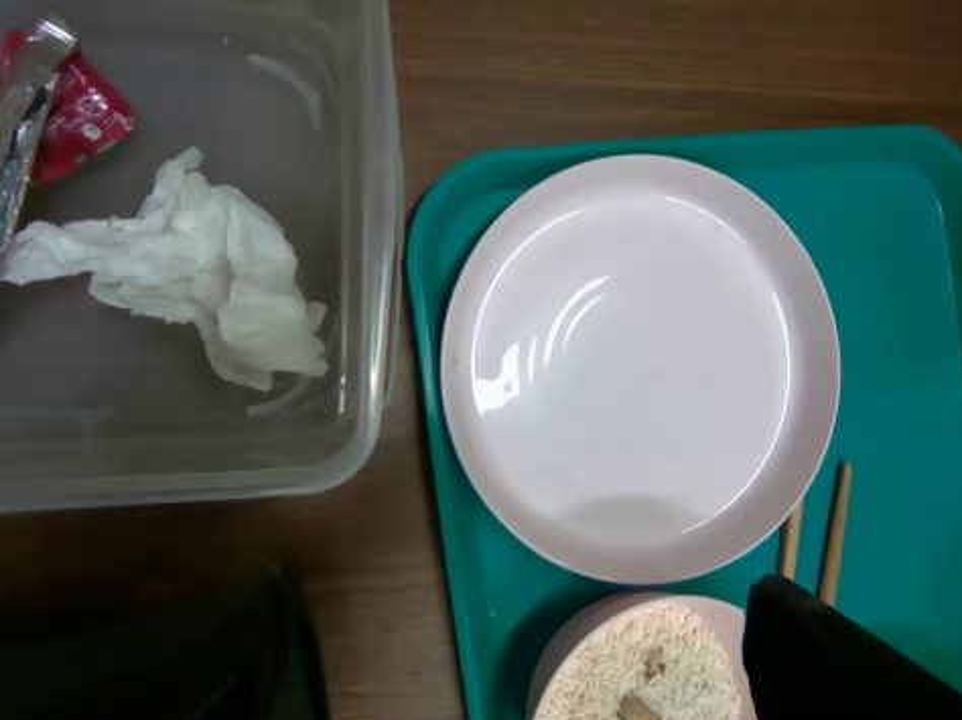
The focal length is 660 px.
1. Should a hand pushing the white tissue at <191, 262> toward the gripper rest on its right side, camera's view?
No
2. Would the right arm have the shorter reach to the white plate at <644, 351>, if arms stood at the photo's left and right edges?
Yes
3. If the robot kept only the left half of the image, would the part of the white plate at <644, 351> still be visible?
No
